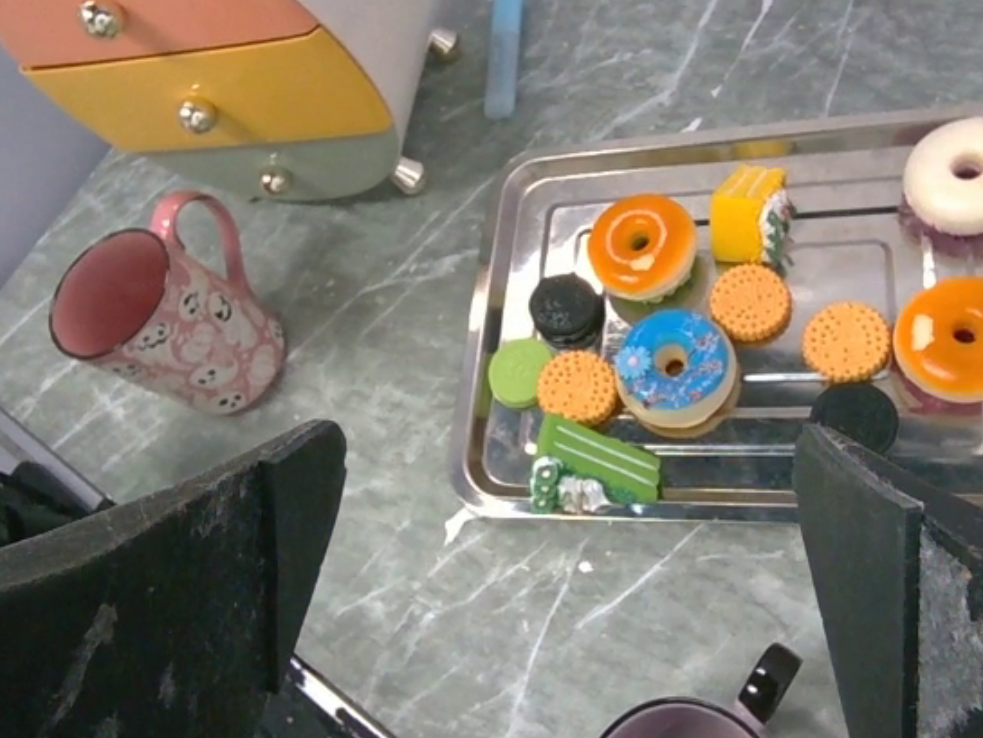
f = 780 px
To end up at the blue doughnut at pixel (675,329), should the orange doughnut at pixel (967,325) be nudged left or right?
Left.
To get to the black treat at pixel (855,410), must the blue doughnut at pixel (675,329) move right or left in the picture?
Right.
